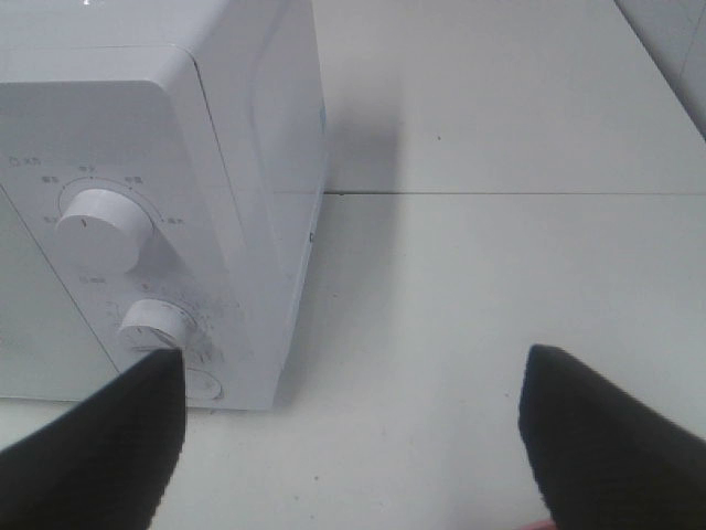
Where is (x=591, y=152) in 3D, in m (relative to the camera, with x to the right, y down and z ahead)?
(0.253, -0.096, 0.586)

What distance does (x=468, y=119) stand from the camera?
0.649m

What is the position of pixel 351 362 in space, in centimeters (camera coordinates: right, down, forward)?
(-0.1, 8.9, 41.3)

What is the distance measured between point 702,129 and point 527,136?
0.607 feet

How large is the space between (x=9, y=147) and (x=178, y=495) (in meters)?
0.231

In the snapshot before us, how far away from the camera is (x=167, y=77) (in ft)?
0.712

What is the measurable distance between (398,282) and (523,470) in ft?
0.582

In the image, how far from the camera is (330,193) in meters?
0.565

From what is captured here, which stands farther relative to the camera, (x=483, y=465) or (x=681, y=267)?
(x=681, y=267)

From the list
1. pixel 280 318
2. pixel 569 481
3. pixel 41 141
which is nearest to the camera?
pixel 569 481

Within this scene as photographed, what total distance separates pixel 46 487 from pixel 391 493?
305 millimetres

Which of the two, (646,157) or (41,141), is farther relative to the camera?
(646,157)

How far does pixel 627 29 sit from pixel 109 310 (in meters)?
0.804

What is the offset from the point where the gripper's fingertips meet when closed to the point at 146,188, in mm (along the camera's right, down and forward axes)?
(-91, -56, 124)

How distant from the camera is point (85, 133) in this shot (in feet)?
0.748

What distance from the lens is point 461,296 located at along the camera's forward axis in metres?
0.454

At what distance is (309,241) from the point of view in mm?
475

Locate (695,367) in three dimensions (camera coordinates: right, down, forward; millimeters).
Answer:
(242, 87, 393)

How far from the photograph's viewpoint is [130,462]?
0.092m

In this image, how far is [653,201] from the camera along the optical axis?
52.6 centimetres

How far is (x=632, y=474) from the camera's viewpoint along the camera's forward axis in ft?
0.263

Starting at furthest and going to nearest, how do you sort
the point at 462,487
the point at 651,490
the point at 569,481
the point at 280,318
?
the point at 280,318
the point at 462,487
the point at 569,481
the point at 651,490

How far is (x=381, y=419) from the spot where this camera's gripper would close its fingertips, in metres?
0.273

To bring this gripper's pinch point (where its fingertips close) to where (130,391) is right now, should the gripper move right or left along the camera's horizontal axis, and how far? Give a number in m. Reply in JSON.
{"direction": "left", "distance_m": 0.038}

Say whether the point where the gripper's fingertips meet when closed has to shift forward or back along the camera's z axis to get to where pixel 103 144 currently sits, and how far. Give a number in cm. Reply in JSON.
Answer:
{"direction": "forward", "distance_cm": 11.0}

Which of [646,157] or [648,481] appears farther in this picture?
[646,157]

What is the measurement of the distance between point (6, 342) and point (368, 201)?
32.7 cm
